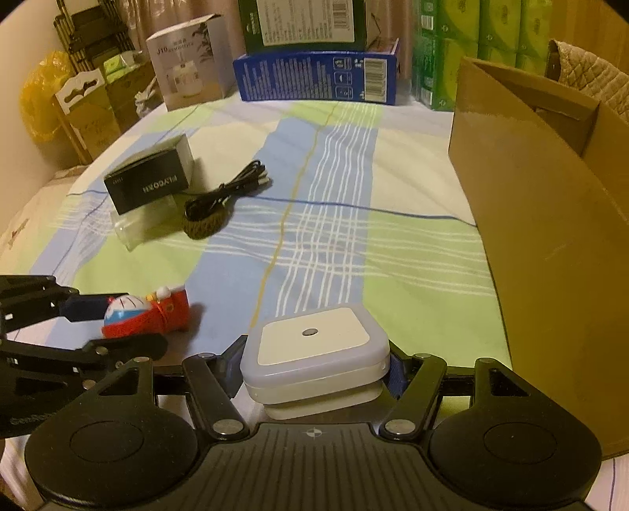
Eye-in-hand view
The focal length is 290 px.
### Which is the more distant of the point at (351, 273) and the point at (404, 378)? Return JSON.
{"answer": "point at (351, 273)"}

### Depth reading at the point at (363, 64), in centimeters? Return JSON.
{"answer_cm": 37}

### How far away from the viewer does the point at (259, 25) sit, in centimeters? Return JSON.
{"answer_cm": 34}

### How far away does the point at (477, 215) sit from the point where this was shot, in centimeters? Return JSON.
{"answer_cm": 24}

